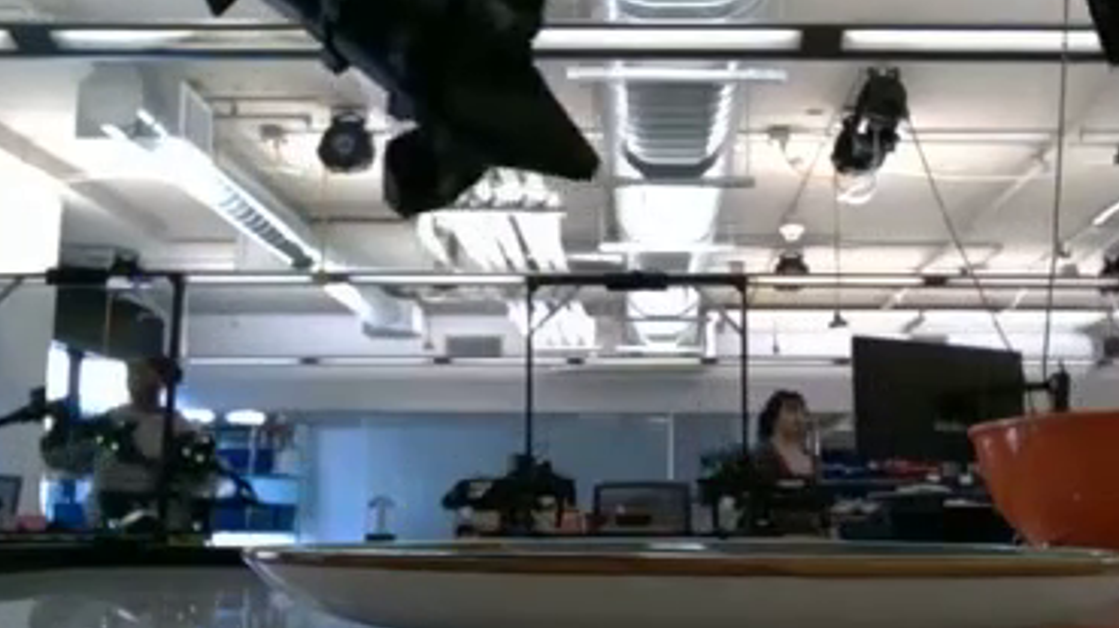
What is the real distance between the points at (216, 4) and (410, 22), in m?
0.112
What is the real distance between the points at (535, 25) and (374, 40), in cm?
10.6
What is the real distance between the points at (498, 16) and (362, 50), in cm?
6.9
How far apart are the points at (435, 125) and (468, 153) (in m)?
0.024
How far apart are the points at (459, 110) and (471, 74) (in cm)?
1.8
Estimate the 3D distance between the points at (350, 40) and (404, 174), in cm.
7.2
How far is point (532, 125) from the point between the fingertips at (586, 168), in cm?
3.4
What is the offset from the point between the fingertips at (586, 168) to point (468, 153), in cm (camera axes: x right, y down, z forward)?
-5.9, -0.8, 0.3
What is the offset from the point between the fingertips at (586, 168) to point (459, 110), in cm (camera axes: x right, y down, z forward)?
-5.9, -2.3, -1.9
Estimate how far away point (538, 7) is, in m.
0.536
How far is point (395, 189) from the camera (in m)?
0.540
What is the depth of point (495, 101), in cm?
46.8
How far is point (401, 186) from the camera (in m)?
0.535
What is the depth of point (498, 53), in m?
0.476
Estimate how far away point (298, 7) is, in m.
0.483
